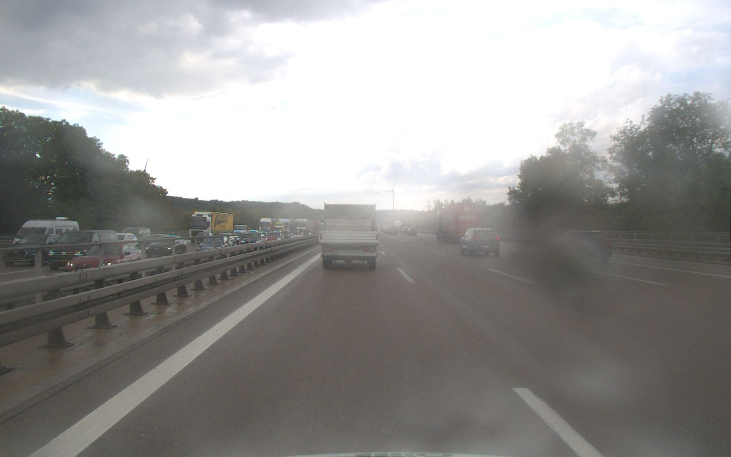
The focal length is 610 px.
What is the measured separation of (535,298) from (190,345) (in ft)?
27.0

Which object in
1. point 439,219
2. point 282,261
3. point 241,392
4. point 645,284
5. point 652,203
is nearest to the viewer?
point 241,392

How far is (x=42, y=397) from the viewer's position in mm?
5416

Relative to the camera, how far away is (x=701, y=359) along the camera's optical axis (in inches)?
291

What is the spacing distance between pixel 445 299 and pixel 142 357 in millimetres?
7409

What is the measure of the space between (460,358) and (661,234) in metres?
40.3

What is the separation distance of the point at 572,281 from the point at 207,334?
12.6 meters

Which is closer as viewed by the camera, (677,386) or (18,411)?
(18,411)

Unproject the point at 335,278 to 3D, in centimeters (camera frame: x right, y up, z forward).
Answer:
(-108, -155, 1851)

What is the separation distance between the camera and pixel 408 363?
7.06 metres

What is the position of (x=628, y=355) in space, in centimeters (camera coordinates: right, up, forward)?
(316, -153, 754)

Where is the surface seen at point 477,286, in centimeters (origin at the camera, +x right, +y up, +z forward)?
(285, -157, 1654)

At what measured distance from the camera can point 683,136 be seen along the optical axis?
7984cm

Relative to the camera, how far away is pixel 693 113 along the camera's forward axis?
79064 mm

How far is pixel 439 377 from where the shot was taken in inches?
249

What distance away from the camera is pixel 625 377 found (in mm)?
6393

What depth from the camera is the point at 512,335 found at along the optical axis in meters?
8.98

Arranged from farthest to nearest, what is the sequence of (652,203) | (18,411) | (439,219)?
(439,219), (652,203), (18,411)

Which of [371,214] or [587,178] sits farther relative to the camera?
[587,178]

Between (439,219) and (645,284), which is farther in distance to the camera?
(439,219)

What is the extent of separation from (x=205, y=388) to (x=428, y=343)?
3.36 metres

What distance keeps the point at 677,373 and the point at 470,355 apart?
2.25 metres

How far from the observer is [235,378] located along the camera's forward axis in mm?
6375
